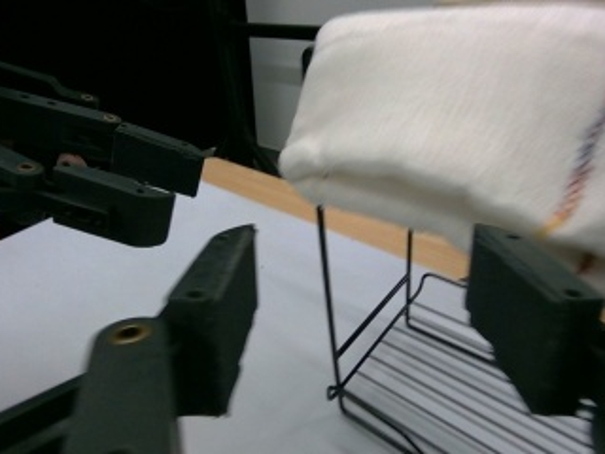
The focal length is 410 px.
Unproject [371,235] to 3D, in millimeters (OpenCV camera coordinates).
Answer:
(91, 11, 532)

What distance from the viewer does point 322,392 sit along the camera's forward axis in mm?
334

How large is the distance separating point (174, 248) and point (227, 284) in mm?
473

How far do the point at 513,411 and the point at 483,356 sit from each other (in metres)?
0.052

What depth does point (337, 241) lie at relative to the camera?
500 mm

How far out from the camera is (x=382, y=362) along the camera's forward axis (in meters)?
0.350

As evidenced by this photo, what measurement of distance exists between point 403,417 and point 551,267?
26.9cm

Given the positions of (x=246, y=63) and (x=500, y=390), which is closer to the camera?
(x=500, y=390)

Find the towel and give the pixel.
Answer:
(511, 133)

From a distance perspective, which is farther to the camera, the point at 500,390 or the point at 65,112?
the point at 500,390

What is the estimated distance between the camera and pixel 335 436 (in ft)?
0.991

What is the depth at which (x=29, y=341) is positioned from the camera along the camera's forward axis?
0.420 metres

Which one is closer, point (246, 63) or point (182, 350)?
point (182, 350)

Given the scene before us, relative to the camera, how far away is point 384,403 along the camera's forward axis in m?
0.318

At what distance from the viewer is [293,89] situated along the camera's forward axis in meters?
1.795

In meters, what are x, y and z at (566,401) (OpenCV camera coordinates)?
(0.048, 0.032, 0.071)

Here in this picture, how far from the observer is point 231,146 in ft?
5.635

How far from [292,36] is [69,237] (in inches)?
39.25
